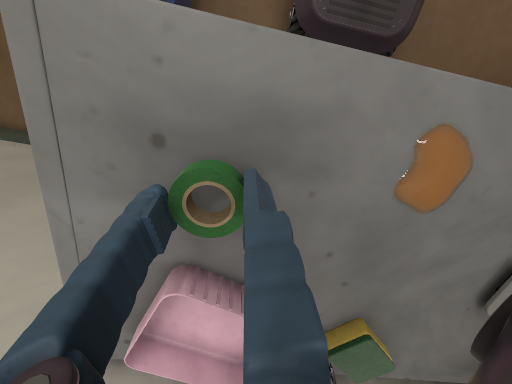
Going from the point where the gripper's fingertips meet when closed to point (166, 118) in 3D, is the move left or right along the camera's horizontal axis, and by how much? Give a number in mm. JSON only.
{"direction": "left", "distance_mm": 69}

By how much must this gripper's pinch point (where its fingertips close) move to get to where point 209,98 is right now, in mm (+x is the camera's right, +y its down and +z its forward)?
(-31, -75, 1)

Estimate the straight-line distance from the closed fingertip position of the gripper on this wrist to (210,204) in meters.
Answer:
0.062

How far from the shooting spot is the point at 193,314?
31.0 cm

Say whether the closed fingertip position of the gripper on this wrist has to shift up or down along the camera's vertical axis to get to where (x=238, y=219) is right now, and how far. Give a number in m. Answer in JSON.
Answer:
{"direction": "down", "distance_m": 0.024}

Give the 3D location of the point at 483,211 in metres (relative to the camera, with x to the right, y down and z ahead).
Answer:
(0.248, 0.021, 0.255)

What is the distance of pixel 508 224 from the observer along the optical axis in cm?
26.5

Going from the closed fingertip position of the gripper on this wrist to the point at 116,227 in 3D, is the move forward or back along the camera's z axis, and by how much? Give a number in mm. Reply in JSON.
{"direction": "back", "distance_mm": 57}

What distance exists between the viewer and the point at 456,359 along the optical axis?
1.266 ft

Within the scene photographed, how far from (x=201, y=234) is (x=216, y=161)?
0.061 meters

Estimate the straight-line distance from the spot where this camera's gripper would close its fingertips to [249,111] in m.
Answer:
0.067

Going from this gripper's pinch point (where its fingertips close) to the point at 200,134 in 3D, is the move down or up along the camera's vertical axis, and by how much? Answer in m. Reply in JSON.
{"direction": "up", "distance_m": 0.049}

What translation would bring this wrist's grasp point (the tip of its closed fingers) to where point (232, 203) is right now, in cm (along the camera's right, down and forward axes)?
(-1.1, 1.1, -1.3)

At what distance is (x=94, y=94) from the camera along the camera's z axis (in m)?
0.190

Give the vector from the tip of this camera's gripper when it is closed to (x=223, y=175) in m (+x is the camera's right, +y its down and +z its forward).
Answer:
(-0.016, -0.010, -0.023)

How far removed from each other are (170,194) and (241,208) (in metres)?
0.055

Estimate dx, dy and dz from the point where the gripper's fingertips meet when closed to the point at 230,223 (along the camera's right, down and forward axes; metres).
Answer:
(-0.013, 0.028, -0.005)

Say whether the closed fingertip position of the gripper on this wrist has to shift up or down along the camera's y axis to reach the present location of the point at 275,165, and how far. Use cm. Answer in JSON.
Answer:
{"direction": "up", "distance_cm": 2.3}

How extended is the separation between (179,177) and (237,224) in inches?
2.29

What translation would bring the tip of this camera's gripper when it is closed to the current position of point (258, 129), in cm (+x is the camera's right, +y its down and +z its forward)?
(1.0, -5.3, 1.4)
